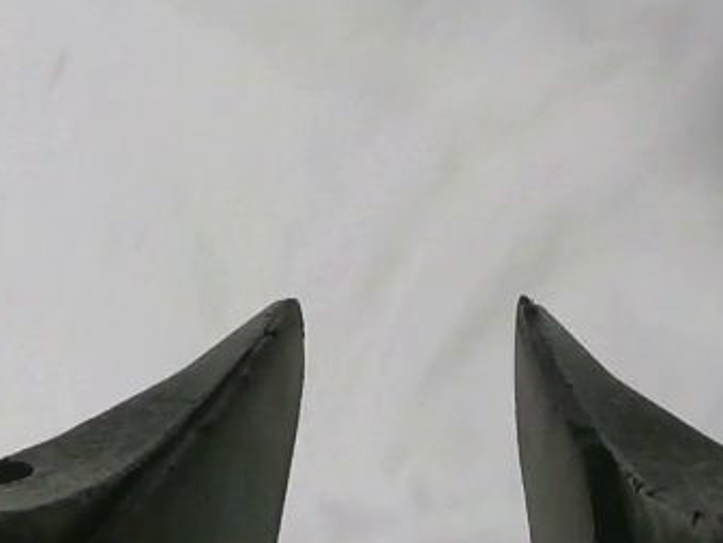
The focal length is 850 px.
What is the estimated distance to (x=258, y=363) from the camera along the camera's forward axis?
0.382 feet

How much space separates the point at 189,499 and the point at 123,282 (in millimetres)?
301

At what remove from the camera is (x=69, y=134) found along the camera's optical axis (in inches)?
14.92

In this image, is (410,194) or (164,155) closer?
(410,194)

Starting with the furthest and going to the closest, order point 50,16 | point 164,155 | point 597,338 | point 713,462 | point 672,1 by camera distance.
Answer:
1. point 50,16
2. point 164,155
3. point 597,338
4. point 672,1
5. point 713,462

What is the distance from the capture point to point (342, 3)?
0.926ft

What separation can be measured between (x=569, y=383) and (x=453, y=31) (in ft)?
0.593

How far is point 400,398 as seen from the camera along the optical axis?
0.298 m

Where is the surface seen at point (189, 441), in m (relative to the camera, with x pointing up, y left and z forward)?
(-0.017, 0.017, 0.089)

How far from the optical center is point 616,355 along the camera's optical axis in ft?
0.811

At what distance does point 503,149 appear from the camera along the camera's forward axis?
0.257 metres

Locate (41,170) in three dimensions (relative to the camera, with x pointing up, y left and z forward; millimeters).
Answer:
(46, 145, 395)

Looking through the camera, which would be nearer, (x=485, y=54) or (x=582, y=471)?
(x=582, y=471)

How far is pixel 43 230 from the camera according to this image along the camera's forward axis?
0.402m

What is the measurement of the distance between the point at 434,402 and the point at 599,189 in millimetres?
95

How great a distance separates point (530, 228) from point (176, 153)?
155 millimetres

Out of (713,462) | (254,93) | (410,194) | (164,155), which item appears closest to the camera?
(713,462)

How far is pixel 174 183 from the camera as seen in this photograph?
13.60 inches

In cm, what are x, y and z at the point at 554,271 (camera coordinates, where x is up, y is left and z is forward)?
(0.0, -5.9, 25.4)

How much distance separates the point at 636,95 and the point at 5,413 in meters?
0.358

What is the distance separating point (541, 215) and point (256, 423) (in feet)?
0.521

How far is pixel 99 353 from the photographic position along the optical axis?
0.393 meters

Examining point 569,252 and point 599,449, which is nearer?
point 599,449
